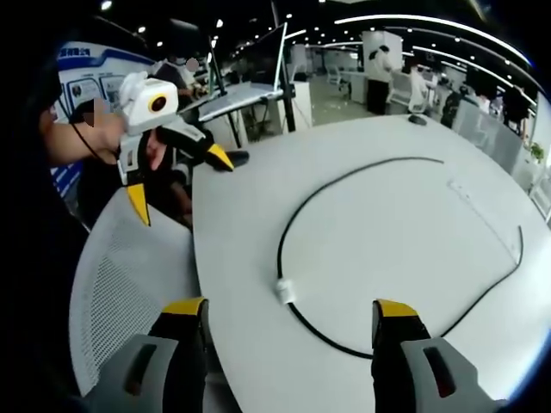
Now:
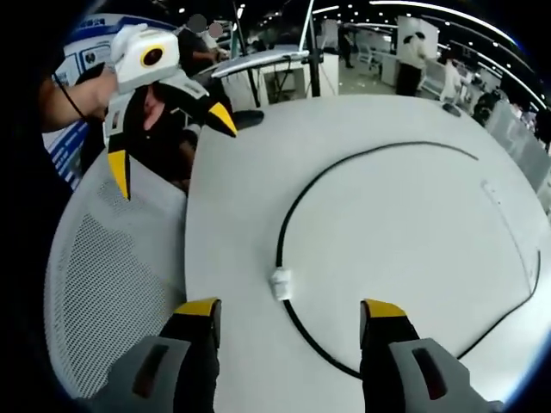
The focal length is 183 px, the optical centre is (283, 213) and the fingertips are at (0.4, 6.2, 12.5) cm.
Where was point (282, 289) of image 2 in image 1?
[285, 294]
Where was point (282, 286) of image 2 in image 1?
[286, 292]
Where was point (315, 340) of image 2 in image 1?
[320, 332]
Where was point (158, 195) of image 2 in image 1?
[164, 231]
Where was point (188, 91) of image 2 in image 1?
[188, 135]
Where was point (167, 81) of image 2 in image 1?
[169, 125]
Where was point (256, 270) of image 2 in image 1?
[260, 283]
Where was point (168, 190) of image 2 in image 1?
[172, 226]
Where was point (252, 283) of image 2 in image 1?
[258, 293]
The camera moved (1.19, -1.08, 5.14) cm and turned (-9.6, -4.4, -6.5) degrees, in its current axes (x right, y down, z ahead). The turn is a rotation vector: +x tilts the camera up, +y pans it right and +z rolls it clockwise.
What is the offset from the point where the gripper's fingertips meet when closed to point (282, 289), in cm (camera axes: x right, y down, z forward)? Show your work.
Match in image 1: (285, 294)
Lens distortion: too large to triangulate
Depth ≈ 16.9 cm
Right of the camera ≈ -0.2 cm
Down from the camera ≈ 7.4 cm
From the fingertips = (right, down, depth) - fingertips = (-0.2, 7.4, 16.9) - (0.4, 6.2, 12.5) = (-0.6, 1.2, 4.4) cm
Would the fingertips close on that exact spot? no
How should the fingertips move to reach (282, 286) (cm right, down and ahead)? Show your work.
Match in image 1: (286, 292)
Lens distortion: small
Without the rotation = (286, 292) rotated by (9.6, 4.4, 6.5) degrees = (293, 259)
Shift in y = 259 - 286 = -27 px
Pixels from centre = 259 - 213 = 46 px
Depth = (focal length · move down - pixels from centre · move ahead) / shift = (183 · (-1.08) - 46 · 5.14) / (-27) = (-197.64 - 236.44) / (-27) = -434.08 / (-27) = 16.1 cm
Right of the camera ≈ -0.1 cm
Down from the camera ≈ 6.8 cm
From the fingertips = (right, down, depth) - fingertips = (-0.1, 6.8, 16.1) - (0.4, 6.2, 12.5) = (-0.5, 0.6, 3.6) cm
Would the fingertips close on that exact spot? no
